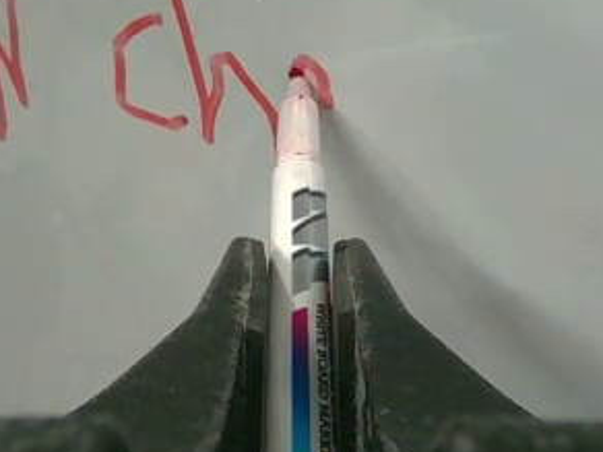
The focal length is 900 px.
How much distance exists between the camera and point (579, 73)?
157 mm

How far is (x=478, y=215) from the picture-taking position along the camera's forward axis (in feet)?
0.60

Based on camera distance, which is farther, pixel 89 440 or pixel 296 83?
pixel 296 83

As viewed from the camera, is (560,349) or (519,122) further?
(560,349)

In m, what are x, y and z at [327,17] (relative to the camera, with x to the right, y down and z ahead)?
(0.005, -0.042, 0.178)

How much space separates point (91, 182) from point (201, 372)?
0.15 m

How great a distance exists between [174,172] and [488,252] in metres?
0.08

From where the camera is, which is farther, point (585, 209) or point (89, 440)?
point (585, 209)

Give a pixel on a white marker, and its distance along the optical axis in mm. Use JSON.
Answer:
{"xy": [300, 192], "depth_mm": 159}

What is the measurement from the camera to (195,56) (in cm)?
20.1

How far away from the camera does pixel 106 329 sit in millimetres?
275

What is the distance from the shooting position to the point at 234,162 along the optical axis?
0.21 meters

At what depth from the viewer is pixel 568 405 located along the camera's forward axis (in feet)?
0.65

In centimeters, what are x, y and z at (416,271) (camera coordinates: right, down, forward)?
(2.5, 1.0, 20.0)

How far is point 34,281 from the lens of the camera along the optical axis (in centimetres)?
28.3

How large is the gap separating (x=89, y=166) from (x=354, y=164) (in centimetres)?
8.2

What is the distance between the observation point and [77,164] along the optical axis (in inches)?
9.54

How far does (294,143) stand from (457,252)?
45 millimetres
